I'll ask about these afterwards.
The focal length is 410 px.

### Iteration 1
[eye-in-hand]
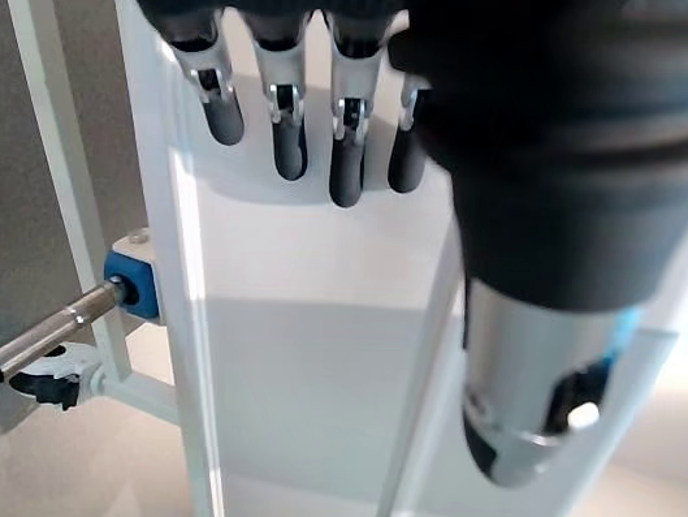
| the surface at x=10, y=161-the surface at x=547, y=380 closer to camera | the surface at x=547, y=380 |
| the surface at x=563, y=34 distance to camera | 0.044 m |

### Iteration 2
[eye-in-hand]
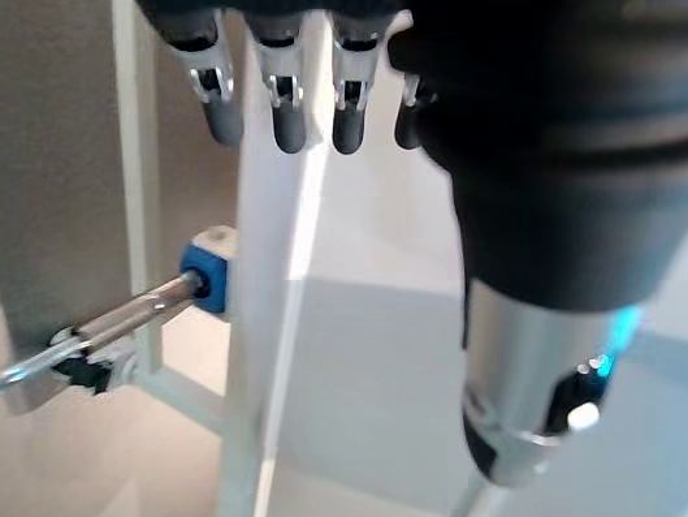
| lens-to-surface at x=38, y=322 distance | 0.532 m |
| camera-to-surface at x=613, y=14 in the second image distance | 0.042 m |
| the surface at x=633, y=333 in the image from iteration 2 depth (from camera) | 0.141 m |
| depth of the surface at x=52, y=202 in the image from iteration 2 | 0.507 m |
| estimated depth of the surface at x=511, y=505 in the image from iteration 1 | 0.180 m |
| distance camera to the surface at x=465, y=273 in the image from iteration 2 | 0.070 m |
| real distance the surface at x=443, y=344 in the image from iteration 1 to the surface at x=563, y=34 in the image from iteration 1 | 0.127 m |
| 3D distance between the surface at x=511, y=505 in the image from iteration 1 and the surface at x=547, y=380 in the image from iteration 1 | 0.151 m |
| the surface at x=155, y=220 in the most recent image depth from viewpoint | 0.464 m |
